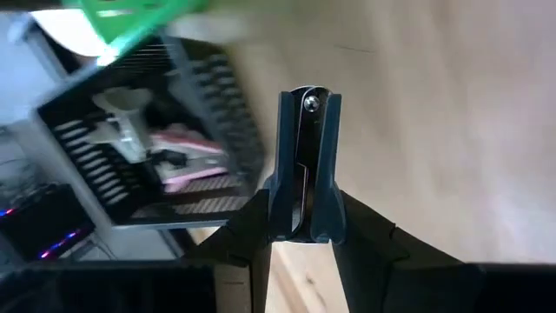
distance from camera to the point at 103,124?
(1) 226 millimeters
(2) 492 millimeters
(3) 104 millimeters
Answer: 1
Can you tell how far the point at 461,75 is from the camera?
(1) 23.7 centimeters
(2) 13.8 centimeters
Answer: 2
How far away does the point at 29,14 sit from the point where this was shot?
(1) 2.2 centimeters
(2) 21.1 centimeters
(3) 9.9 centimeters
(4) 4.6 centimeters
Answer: 2
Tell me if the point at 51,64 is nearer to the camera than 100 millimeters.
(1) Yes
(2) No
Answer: 2
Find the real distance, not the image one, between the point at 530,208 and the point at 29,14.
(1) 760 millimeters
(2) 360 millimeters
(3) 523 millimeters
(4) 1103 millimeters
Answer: 2
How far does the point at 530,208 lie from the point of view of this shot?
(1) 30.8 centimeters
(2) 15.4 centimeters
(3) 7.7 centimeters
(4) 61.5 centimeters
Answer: 2
